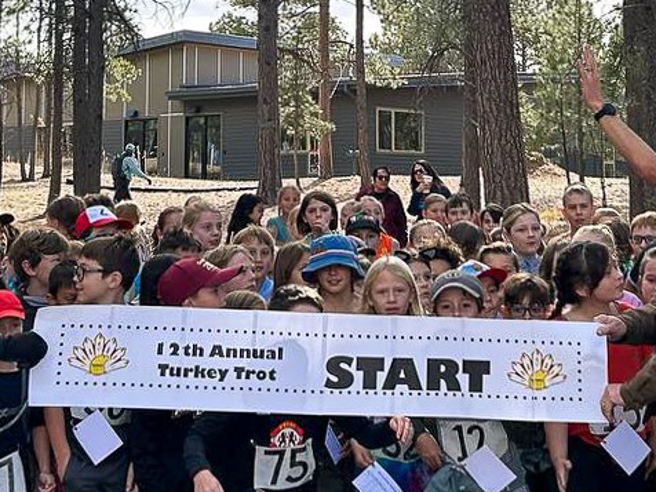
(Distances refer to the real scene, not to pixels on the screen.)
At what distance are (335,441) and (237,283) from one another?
1.09 m

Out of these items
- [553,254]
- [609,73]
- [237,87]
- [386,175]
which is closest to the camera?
[553,254]

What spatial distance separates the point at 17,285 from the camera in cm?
521

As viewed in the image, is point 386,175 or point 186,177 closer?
point 386,175

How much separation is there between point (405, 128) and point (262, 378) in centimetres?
3268

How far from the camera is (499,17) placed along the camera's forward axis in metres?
10.5

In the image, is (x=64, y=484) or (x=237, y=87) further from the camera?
(x=237, y=87)

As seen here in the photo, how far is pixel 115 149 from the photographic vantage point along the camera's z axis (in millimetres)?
44527

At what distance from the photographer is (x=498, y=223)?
8.89 meters

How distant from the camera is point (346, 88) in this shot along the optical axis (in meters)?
34.5

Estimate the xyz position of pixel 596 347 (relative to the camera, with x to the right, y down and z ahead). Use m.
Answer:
(1.11, 0.42, 4.10)

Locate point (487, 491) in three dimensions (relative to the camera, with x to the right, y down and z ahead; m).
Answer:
(0.63, 0.98, 3.91)

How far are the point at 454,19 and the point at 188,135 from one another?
79.9ft

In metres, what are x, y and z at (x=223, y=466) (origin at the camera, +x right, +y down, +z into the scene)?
(-0.43, 0.91, 4.02)

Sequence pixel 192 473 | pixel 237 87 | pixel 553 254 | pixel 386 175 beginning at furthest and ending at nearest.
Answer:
pixel 237 87 > pixel 386 175 > pixel 553 254 > pixel 192 473

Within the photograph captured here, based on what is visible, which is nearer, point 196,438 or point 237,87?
point 196,438

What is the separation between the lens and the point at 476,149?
13200mm

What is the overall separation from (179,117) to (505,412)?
36.1 m

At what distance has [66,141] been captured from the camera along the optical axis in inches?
2113

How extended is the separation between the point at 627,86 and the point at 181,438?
1233 cm

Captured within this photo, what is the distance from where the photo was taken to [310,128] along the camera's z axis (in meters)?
30.0

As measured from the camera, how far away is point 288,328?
4102mm

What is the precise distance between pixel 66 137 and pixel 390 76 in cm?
2986
